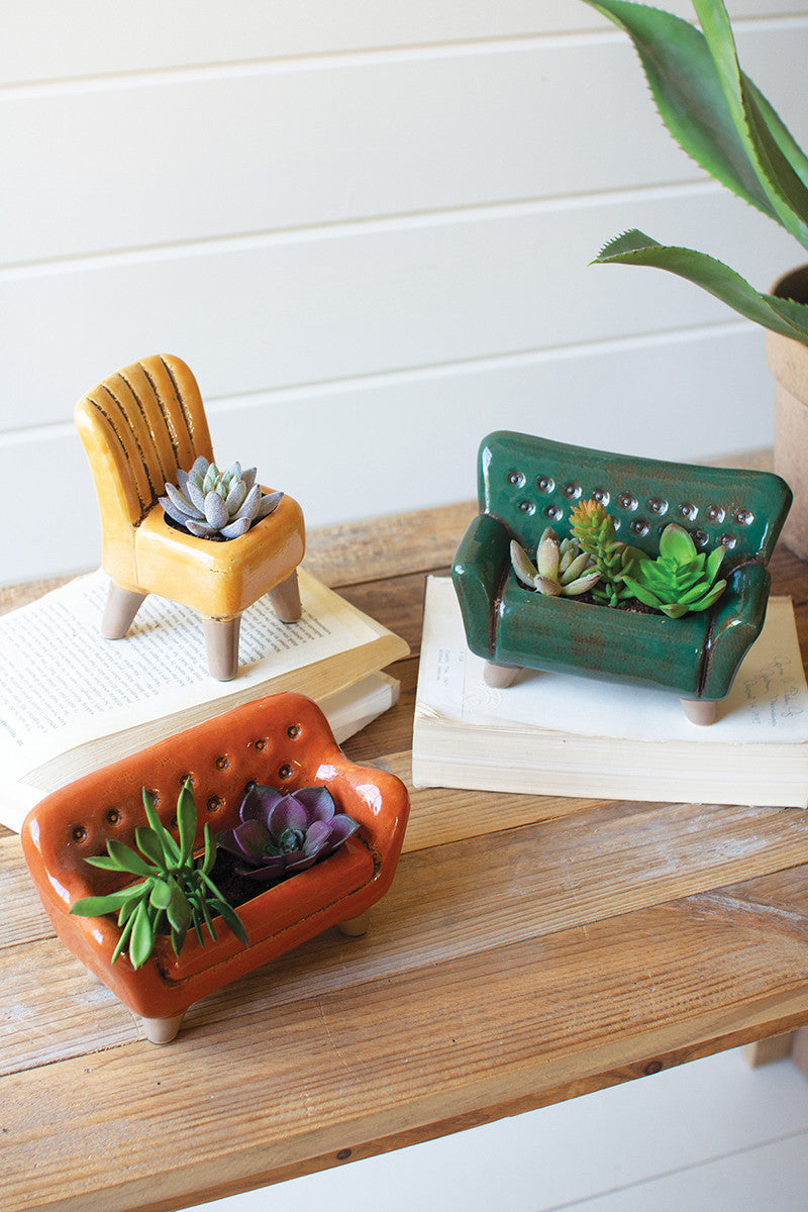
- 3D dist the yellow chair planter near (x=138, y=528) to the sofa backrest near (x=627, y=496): 0.266 m
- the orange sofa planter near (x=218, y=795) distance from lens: 0.805 m
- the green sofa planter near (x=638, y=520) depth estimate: 0.913 m
